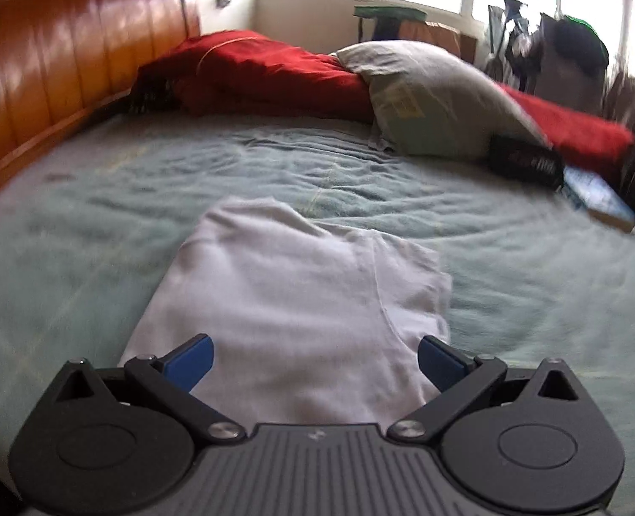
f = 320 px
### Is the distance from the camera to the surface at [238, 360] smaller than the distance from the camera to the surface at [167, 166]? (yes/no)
yes

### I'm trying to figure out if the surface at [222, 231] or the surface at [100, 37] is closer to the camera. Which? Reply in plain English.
It's the surface at [222, 231].

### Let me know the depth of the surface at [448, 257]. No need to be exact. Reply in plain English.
It's 318 mm away.

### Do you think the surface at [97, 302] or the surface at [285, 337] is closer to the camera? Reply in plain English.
The surface at [285, 337], I think.

